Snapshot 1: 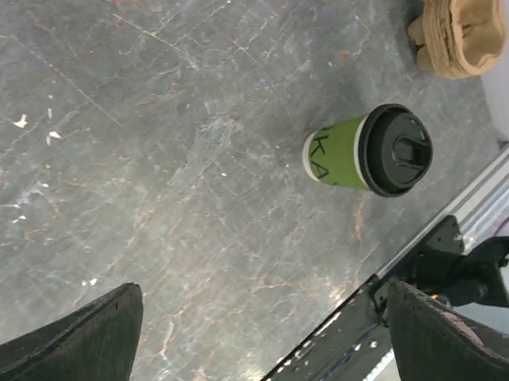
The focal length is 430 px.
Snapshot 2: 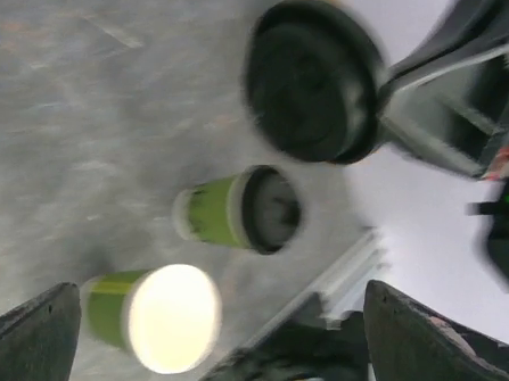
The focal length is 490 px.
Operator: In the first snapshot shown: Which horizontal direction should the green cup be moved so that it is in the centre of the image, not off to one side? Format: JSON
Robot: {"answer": "left"}
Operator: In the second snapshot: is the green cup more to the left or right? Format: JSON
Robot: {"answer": "left"}
